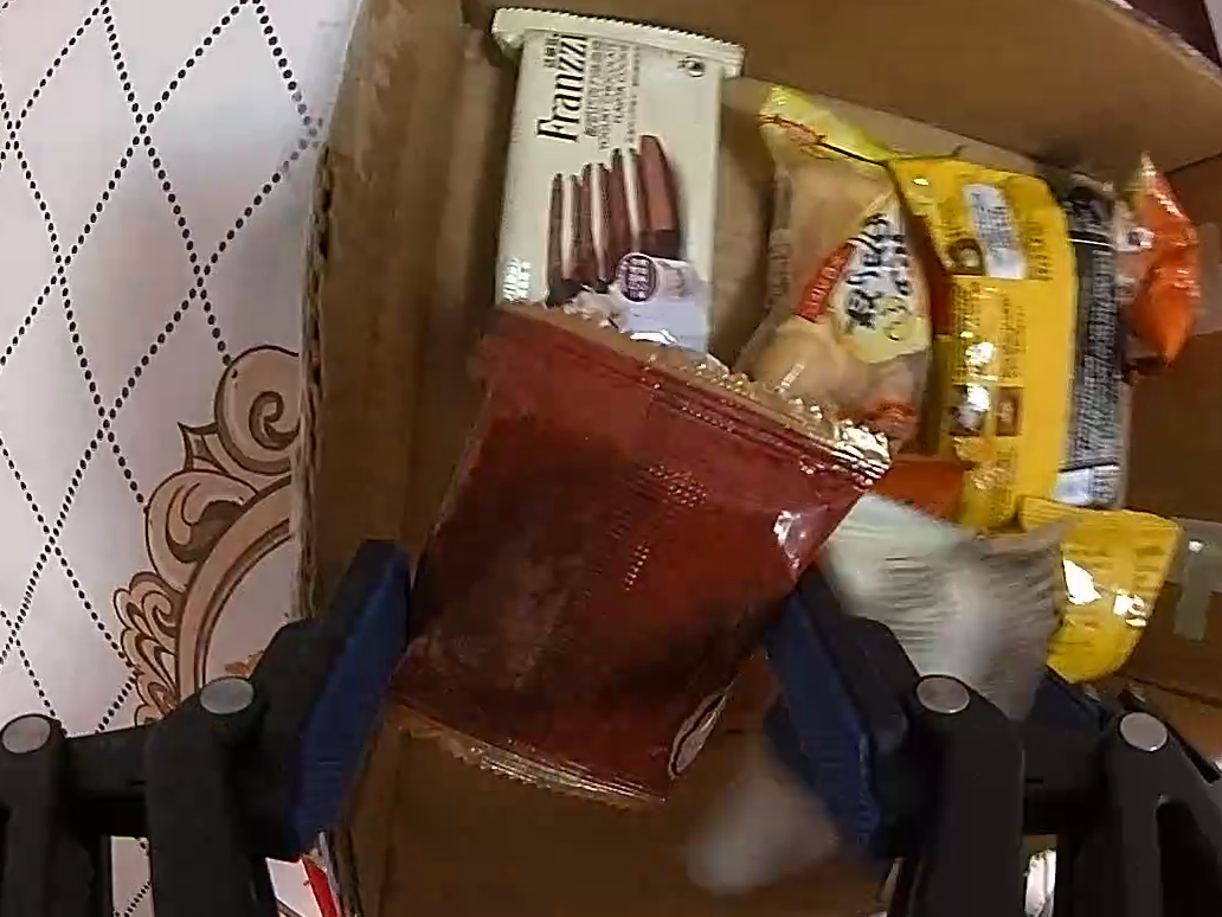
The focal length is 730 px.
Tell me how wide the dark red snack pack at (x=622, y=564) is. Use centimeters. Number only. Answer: 5
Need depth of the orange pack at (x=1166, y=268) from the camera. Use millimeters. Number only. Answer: 230
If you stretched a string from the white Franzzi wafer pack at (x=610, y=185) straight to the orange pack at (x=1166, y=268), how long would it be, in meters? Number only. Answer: 0.23
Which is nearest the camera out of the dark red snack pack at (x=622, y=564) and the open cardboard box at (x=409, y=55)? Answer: dark red snack pack
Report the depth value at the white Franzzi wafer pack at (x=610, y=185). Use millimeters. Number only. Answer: 216
